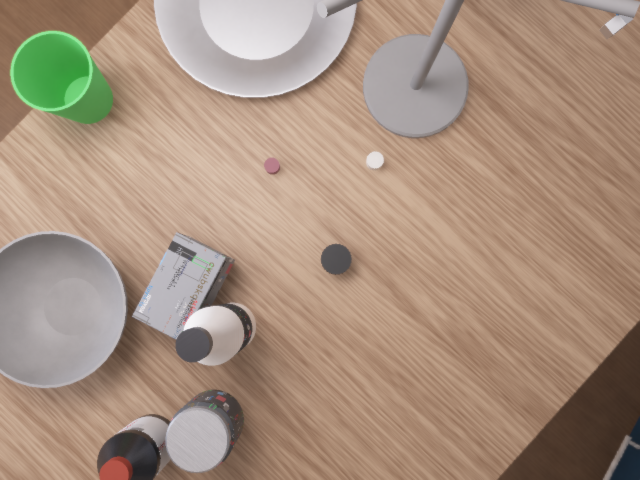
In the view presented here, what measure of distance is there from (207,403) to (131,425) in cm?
10.1

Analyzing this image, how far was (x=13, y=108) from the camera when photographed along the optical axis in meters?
1.444

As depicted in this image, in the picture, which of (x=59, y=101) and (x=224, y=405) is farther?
(x=59, y=101)

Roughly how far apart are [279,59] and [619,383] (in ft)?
3.622

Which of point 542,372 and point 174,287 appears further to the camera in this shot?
point 542,372

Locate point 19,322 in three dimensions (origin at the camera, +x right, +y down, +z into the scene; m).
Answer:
(-0.369, 0.101, 0.748)

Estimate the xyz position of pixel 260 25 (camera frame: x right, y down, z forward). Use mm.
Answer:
(-77, -278, 787)

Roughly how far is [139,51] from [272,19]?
17.8 cm

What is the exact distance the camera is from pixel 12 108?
4.737 feet

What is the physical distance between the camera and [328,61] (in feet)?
2.516

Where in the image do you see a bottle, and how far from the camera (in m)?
(216,334), 0.574 m

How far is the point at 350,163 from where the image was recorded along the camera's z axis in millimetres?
778

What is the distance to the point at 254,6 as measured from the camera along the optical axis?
0.789 m

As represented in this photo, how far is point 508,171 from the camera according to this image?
77.5cm

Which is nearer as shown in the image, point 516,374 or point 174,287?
point 174,287

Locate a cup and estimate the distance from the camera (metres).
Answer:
(60, 78), 0.762 metres

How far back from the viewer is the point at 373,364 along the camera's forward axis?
75.9 cm

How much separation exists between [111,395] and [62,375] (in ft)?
0.229

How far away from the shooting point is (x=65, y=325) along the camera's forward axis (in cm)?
76.2
